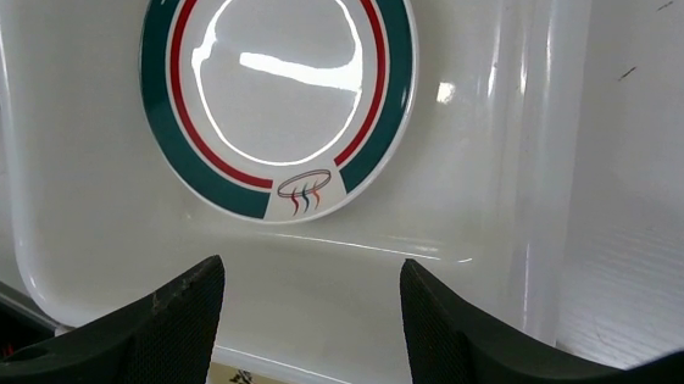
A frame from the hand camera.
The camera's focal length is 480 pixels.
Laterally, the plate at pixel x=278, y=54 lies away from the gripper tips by 2.9 cm left.
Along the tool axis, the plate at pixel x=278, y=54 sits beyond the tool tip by 19.9 cm.
